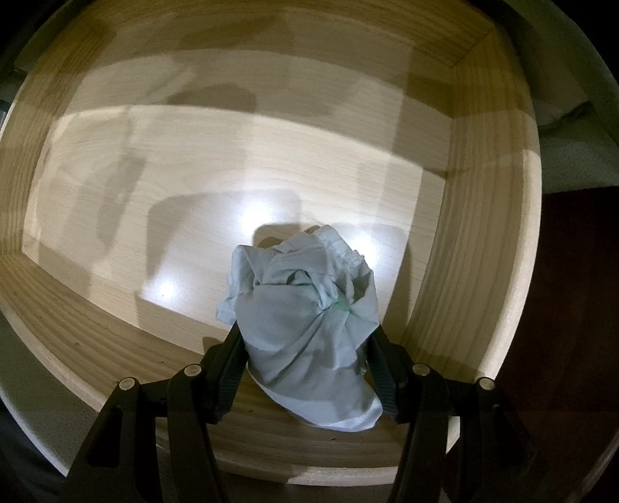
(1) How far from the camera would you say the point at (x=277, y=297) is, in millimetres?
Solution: approx. 86 millimetres
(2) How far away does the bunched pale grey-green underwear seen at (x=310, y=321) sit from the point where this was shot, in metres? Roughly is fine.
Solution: approx. 0.09 metres
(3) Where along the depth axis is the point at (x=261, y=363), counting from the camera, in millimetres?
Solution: approx. 86 millimetres
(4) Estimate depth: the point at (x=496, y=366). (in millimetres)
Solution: approx. 73 millimetres
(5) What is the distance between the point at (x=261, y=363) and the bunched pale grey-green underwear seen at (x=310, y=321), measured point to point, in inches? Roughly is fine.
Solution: approx. 1 inch
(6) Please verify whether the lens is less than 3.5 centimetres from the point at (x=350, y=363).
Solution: no
